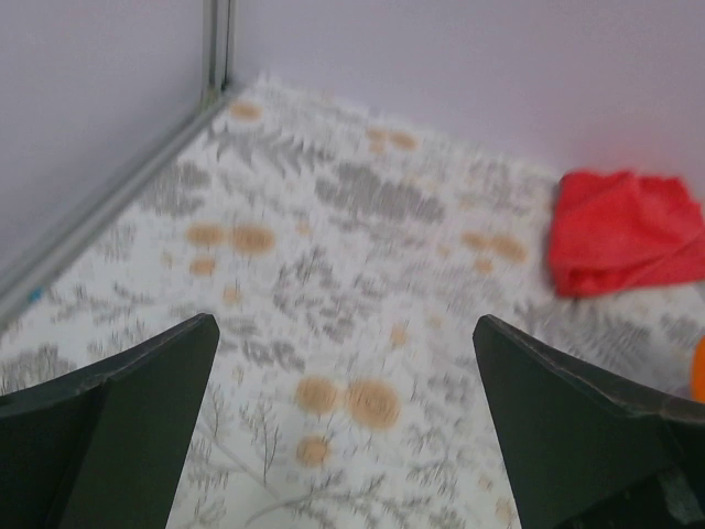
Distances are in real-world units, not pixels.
The distance from the spot at [57, 90] to the spot at [344, 43] is 36.6cm.
The distance from the spot at [156, 410] to the spot at [196, 158] is 39.7cm.
The distance from the spot at [141, 236] to the spot at [545, 495] is 35.1cm.
The extra depth of the spot at [196, 158] over the spot at [141, 236] is 9.6cm.
